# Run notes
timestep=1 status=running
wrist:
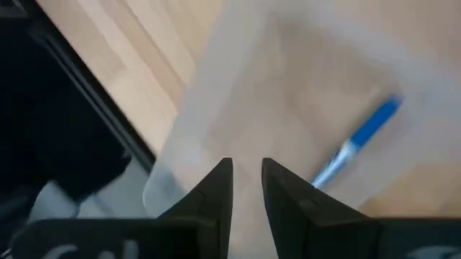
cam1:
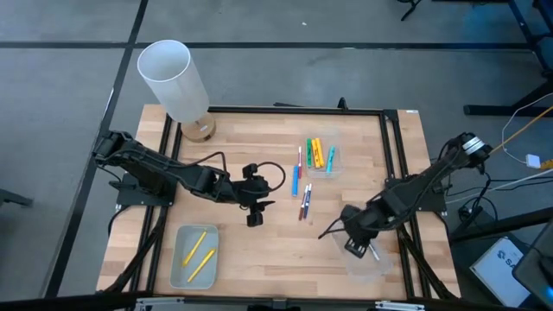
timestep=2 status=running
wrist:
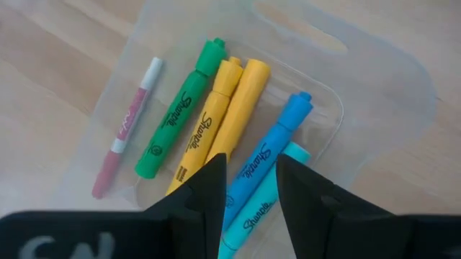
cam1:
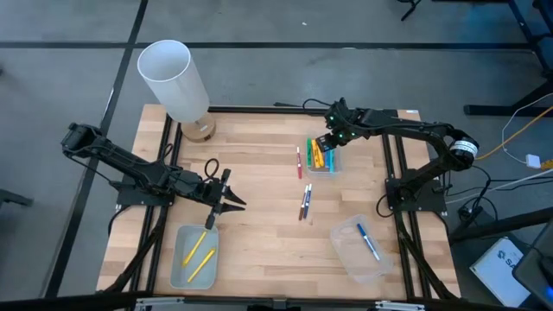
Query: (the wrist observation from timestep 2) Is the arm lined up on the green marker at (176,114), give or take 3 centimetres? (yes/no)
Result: No.
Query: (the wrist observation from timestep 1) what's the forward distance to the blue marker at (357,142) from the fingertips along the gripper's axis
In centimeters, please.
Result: About 7.6 centimetres.
